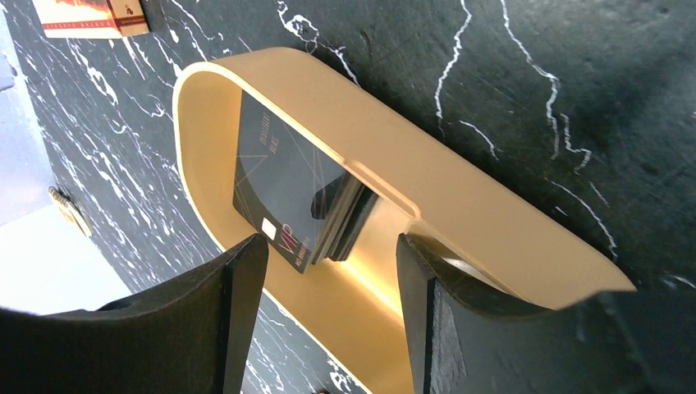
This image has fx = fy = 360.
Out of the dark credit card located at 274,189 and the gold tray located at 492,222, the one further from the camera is the dark credit card.
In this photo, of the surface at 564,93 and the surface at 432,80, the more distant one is the surface at 432,80.
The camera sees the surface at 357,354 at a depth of 16.4 centimeters.
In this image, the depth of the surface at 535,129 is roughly 10.5 centimeters.
